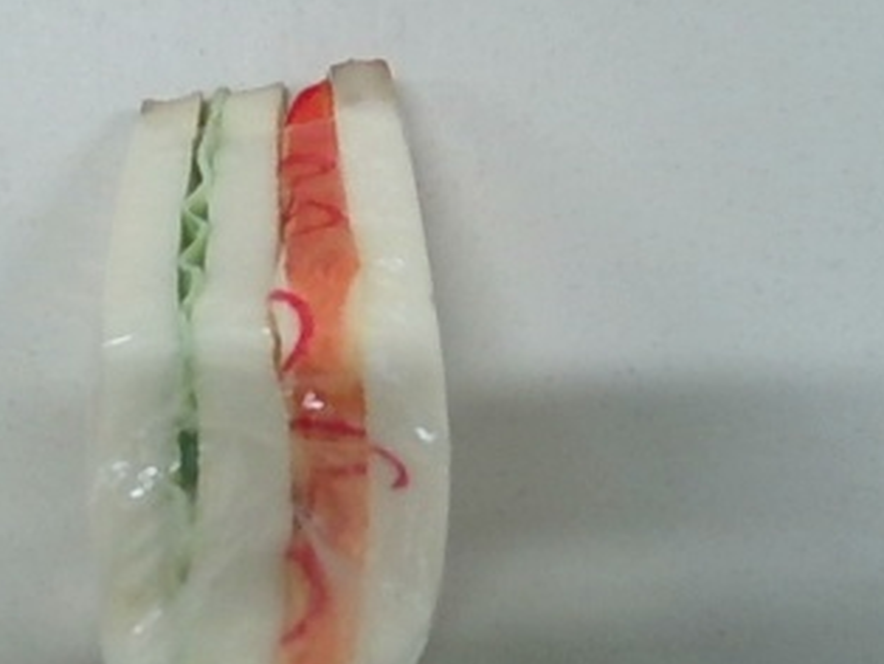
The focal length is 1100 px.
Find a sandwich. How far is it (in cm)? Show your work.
Location: (271, 488)
Endpoints: (97, 474), (449, 474)
Size in the image = 449 - 97 = 352 px
Physical size ≈ 4.5 cm
Depth = focal length * physical size / size in the image = 1100 * 4.5 / 352 = 14.1 cm
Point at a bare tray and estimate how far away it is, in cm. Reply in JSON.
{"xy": [792, 237], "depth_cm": 21.3}
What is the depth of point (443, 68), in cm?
20.7
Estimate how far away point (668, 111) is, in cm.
20.9
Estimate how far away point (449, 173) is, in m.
0.210
